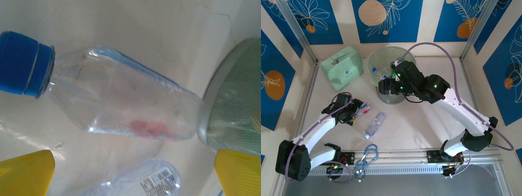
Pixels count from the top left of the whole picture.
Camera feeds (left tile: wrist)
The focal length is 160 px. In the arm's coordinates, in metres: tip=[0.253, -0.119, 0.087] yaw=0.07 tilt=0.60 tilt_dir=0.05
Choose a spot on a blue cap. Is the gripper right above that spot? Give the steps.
Blue cap: pixel (19, 63)
Going straight down, the gripper lands at: (89, 108)
Error right in the picture ≈ -0.040 m
Error up in the picture ≈ 0.055 m
Picture right, in the arm's axes = (cos(yaw), sin(yaw)) = (cos(0.07), sin(0.07)) = (0.998, 0.070)
Picture up, in the arm's axes = (-sin(yaw), cos(yaw)) = (-0.070, 0.998)
Move = error right × picture right + error up × picture up = -0.040 × (0.998, 0.070) + 0.055 × (-0.070, 0.998) = (-0.044, 0.052) m
New position = tip + move = (0.253, -0.119) + (-0.044, 0.052) = (0.209, -0.067) m
Distance to move = √((-0.044)² + 0.052²) = 0.068 m
Lined up (within 0.02 m)? 0.068 ≥ 0.02, so no
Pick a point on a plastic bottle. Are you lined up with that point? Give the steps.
Plastic bottle: pixel (151, 181)
Going straight down, the gripper lands at: (89, 108)
Error right in the picture ≈ 0.049 m
Error up in the picture ≈ -0.100 m
Picture right, in the arm's axes = (cos(yaw), sin(yaw)) = (cos(0.07), sin(0.07)) = (0.998, 0.070)
Picture up, in the arm's axes = (-sin(yaw), cos(yaw)) = (-0.070, 0.998)
Move = error right × picture right + error up × picture up = 0.049 × (0.998, 0.070) + (-0.100) × (-0.070, 0.998) = (0.056, -0.096) m
New position = tip + move = (0.253, -0.119) + (0.056, -0.096) = (0.309, -0.215) m
Distance to move = √(0.056² + (-0.096)²) = 0.111 m
Lined up (within 0.02 m)? 0.111 ≥ 0.02, so no
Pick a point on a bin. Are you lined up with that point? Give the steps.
Bin: pixel (232, 106)
Going straight down, the gripper lands at: (89, 108)
Error right in the picture ≈ 0.166 m
Error up in the picture ≈ -0.029 m
Picture right, in the arm's axes = (cos(yaw), sin(yaw)) = (cos(0.07), sin(0.07)) = (0.998, 0.070)
Picture up, in the arm's axes = (-sin(yaw), cos(yaw)) = (-0.070, 0.998)
Move = error right × picture right + error up × picture up = 0.166 × (0.998, 0.070) + (-0.029) × (-0.070, 0.998) = (0.168, -0.017) m
New position = tip + move = (0.253, -0.119) + (0.168, -0.017) = (0.421, -0.136) m
Distance to move = √(0.168² + (-0.017)²) = 0.169 m
Lined up (within 0.02 m)? 0.169 ≥ 0.02, so no
